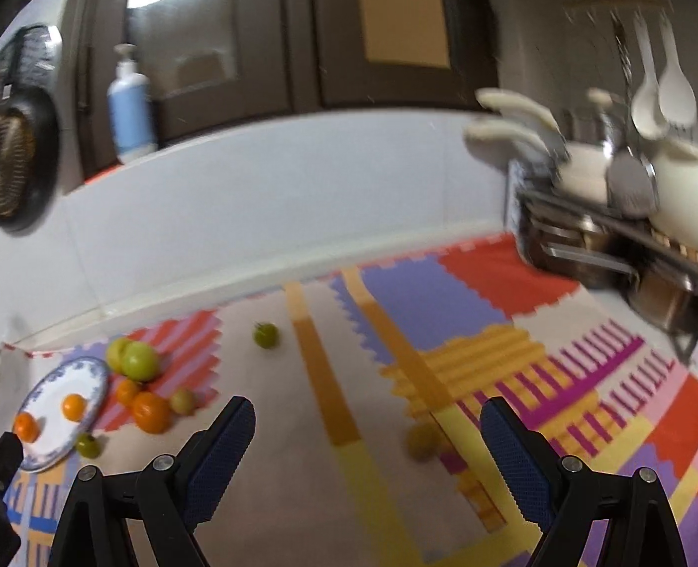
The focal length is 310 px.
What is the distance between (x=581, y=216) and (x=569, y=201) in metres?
0.035

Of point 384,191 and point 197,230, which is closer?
point 197,230

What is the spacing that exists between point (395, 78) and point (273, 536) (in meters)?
0.592

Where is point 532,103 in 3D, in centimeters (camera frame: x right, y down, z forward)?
(26.3, -27.7, 33.8)

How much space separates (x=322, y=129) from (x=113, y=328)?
1.415 feet

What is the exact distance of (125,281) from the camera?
0.375 meters

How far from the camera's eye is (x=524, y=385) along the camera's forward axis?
0.242 meters

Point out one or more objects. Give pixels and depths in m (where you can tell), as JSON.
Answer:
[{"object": "cream kettle", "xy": [692, 193]}, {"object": "yellowish fruit", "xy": [422, 442], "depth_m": 0.192}, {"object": "blue-rimmed white plate", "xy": [52, 392]}]

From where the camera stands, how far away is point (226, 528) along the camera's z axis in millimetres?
153

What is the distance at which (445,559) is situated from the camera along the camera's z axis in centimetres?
12.2

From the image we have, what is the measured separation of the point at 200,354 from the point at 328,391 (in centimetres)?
17.8

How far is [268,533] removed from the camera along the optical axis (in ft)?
0.498

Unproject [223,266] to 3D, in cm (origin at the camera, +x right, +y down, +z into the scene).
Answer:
(-18.2, -2.7, 41.9)

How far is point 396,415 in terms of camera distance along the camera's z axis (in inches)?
9.36

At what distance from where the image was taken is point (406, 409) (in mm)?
243

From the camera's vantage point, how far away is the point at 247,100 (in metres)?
0.385

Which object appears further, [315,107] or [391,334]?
[315,107]

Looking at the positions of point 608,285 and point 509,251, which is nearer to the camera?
point 608,285
